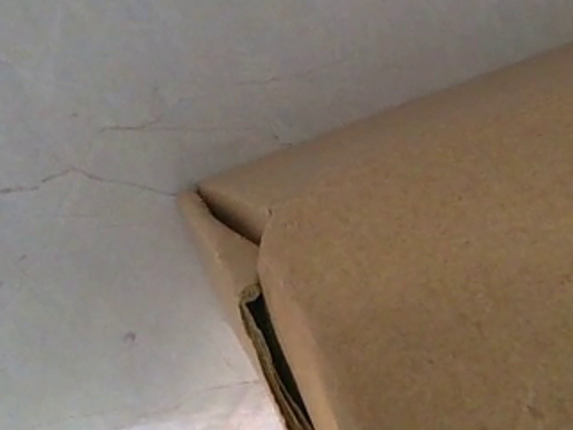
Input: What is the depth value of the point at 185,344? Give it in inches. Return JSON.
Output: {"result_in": 10.1}
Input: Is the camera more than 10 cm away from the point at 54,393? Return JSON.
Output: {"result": true}
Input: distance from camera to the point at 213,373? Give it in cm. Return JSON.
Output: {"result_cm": 26.2}
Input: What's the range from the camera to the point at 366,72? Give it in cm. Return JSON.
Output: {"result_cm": 25.7}
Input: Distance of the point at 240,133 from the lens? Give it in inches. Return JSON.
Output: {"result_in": 9.9}
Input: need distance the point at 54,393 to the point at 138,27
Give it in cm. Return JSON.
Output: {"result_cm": 12.7}
